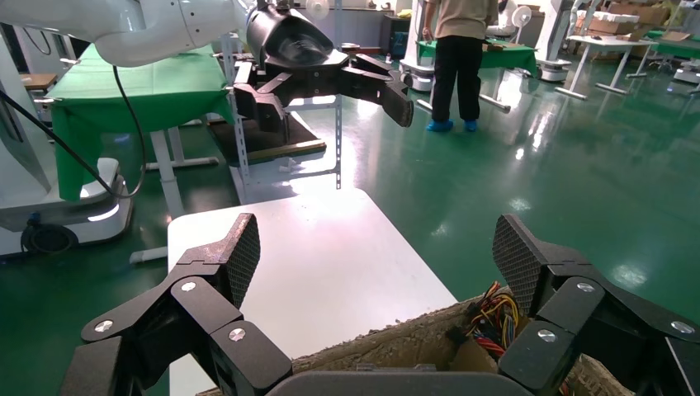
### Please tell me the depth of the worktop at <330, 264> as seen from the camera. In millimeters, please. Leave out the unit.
832

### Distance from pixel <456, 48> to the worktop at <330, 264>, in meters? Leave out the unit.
2.496

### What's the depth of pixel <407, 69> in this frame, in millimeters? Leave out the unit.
4245

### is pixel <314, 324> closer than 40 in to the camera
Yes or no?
yes

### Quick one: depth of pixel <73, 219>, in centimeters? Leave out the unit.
162.5

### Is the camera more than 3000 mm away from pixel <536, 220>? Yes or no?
no

